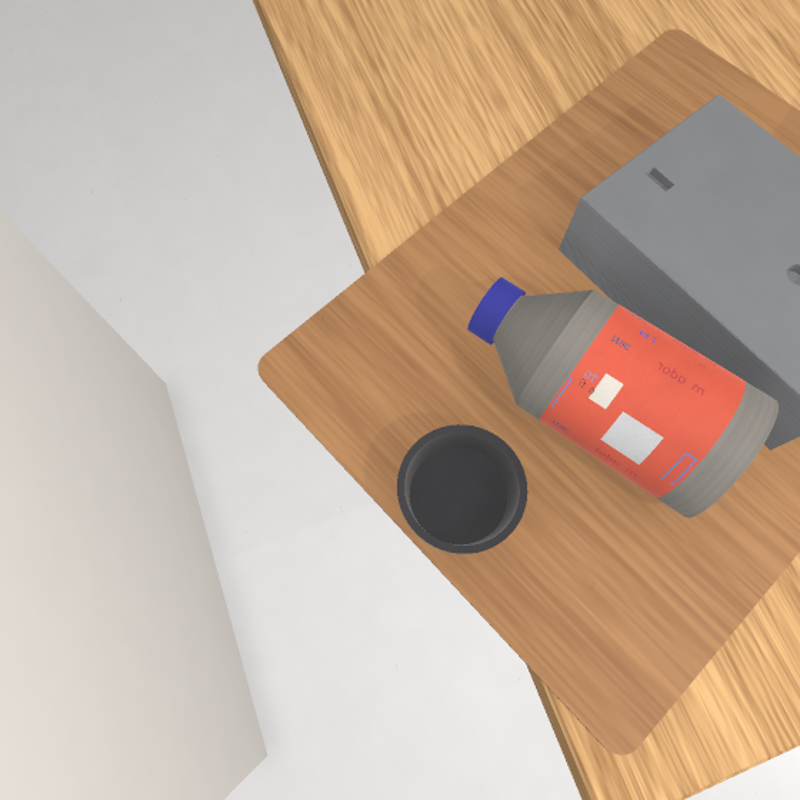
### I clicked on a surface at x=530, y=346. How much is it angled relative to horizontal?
51°

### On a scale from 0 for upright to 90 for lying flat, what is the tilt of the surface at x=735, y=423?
87°

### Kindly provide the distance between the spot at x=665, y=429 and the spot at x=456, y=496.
10cm

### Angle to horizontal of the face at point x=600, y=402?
43°

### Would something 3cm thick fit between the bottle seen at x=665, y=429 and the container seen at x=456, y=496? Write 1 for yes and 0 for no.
0

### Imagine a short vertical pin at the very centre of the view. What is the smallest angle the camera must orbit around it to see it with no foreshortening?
70°

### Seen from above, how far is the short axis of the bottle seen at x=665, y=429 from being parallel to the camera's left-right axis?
54°

